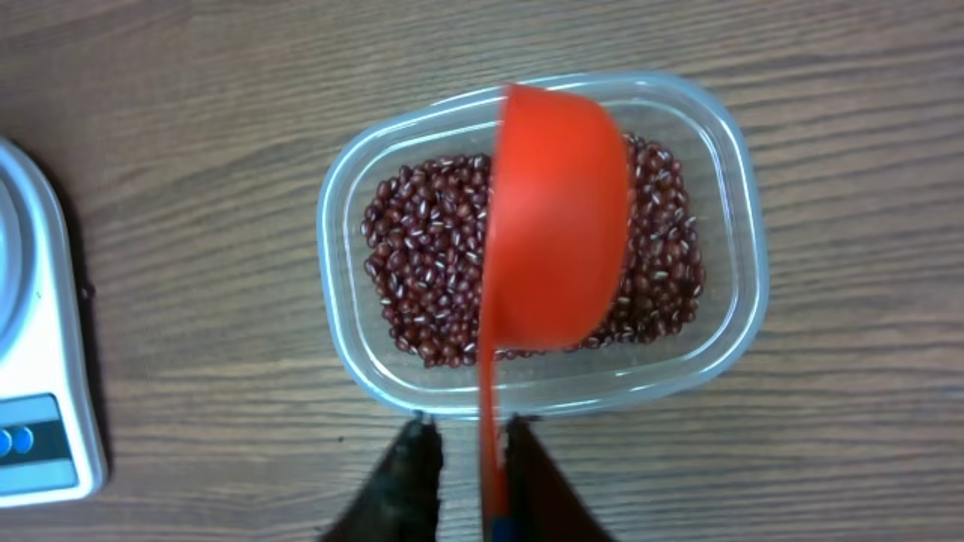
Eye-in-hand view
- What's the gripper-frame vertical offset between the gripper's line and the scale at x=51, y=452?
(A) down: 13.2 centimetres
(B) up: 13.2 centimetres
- A
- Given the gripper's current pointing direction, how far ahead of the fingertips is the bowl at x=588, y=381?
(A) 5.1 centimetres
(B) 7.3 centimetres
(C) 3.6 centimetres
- B
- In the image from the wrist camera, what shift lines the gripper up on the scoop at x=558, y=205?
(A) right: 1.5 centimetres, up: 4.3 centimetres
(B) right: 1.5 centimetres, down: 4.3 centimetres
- A
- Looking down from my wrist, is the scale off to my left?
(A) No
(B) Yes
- B
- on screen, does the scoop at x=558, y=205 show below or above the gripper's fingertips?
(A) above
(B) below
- A
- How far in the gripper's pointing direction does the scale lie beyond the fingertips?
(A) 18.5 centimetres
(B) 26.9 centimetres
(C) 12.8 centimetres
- C
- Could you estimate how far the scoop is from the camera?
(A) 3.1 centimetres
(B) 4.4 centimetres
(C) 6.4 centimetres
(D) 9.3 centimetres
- D
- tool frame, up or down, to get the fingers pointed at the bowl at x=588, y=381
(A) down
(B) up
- A
